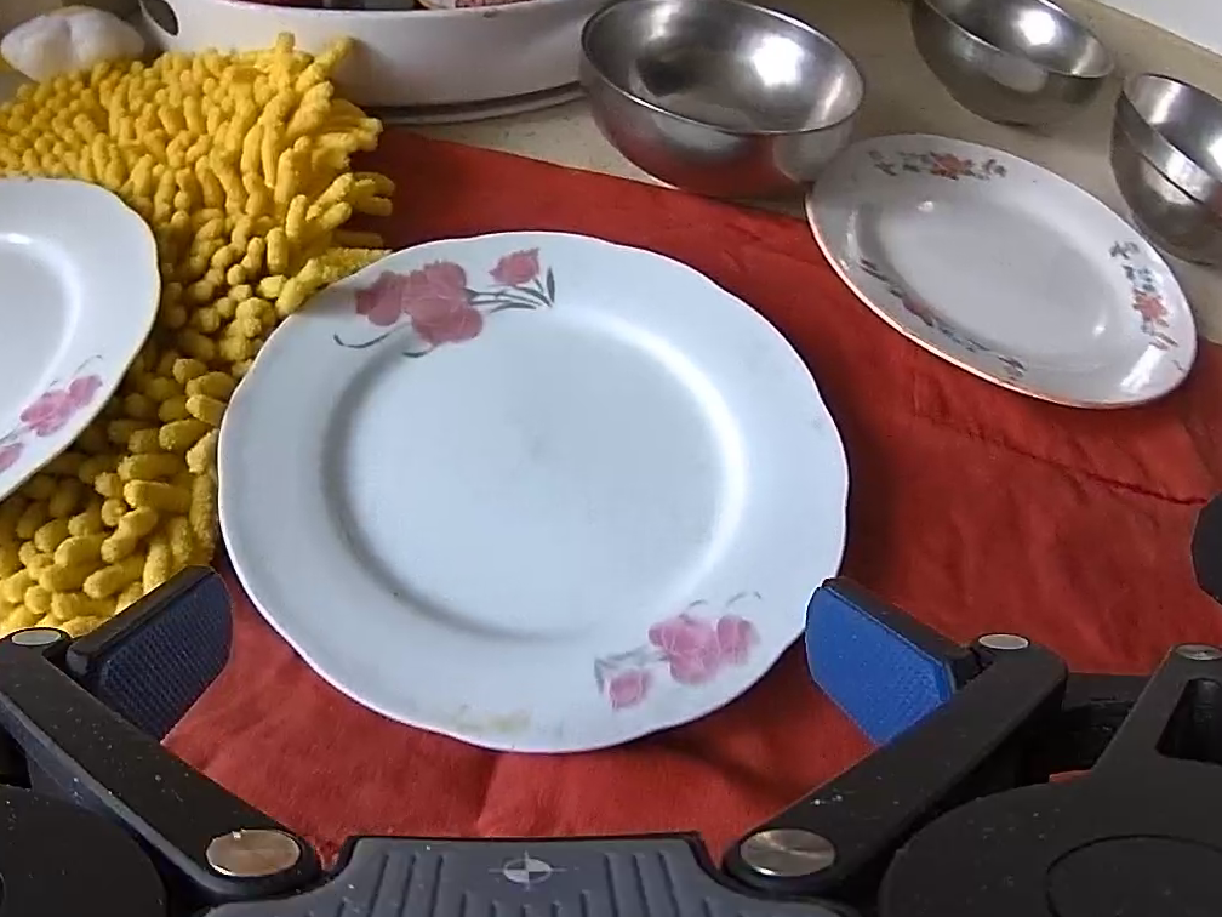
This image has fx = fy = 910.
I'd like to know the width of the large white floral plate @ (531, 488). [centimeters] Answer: Something like 16.9 centimeters.
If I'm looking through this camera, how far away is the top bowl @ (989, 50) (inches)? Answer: Its depth is about 14.6 inches.
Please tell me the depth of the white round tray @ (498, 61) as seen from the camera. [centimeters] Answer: 35.3 centimeters.
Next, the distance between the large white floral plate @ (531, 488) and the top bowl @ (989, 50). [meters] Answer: About 0.311 meters apart.
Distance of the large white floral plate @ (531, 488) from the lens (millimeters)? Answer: It's about 248 millimeters away.
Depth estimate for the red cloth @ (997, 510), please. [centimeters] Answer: It's roughly 25.5 centimeters from the lens.
